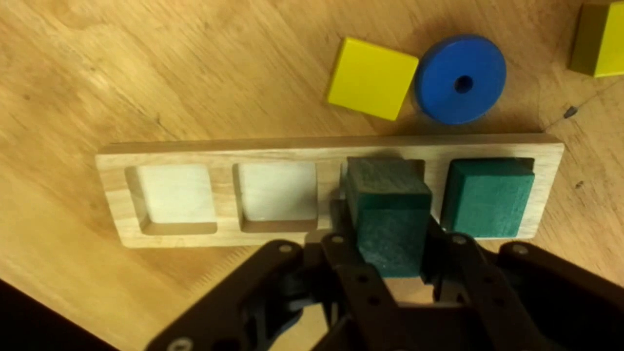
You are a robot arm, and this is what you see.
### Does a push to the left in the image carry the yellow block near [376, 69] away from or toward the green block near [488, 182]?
away from

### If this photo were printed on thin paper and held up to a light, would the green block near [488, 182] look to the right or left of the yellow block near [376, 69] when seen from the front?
right

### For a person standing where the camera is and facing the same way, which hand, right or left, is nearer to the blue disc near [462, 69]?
right

